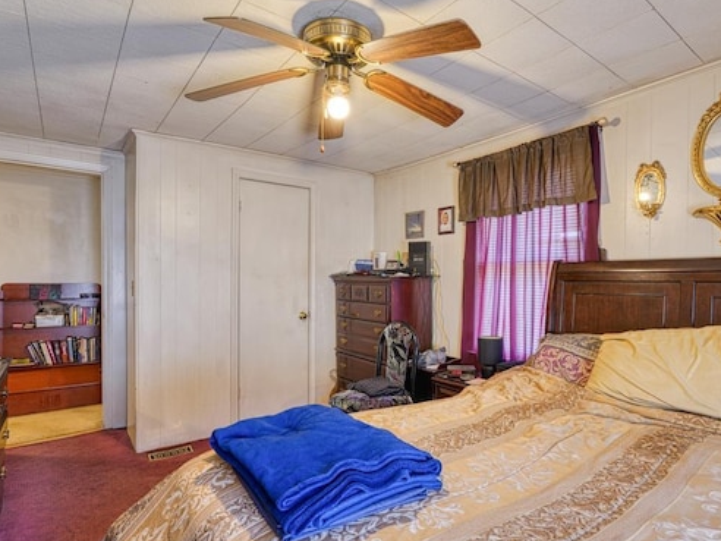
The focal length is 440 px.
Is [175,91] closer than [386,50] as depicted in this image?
No

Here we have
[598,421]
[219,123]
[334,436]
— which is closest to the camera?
[334,436]

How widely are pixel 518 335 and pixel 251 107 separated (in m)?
2.28

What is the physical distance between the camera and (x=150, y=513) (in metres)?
1.30

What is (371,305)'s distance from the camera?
145 inches

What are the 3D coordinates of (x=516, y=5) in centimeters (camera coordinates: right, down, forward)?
(60, -101, 166)

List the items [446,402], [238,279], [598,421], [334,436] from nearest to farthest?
[334,436] → [598,421] → [446,402] → [238,279]

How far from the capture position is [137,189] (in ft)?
10.9

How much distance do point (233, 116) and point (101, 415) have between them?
313 cm

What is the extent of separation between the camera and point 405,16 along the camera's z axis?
1765 mm

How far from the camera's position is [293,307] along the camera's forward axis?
405cm

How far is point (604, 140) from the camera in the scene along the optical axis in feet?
8.19

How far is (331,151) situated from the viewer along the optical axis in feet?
12.1

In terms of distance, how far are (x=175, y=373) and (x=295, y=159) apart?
6.68 feet

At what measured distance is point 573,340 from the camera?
2.26 metres

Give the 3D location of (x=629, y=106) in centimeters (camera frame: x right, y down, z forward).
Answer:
(152, -92, 238)

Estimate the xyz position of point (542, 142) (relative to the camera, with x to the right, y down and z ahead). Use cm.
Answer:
(118, -82, 276)

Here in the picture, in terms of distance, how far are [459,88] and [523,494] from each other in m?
2.06

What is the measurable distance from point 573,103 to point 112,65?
2.49 meters

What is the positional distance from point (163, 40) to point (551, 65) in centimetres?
179

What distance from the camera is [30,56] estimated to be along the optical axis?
2.23 m

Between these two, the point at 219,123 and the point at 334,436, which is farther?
the point at 219,123
